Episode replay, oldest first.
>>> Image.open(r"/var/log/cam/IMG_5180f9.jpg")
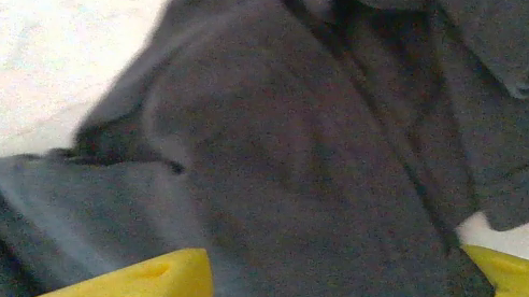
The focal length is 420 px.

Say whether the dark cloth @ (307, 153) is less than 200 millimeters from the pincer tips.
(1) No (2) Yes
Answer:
(2) Yes
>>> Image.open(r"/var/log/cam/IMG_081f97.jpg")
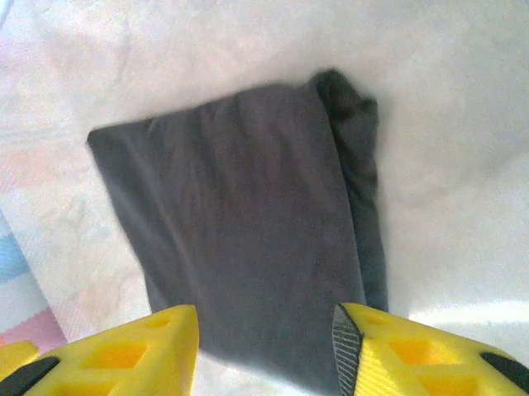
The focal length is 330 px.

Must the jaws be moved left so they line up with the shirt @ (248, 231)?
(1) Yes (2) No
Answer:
(1) Yes
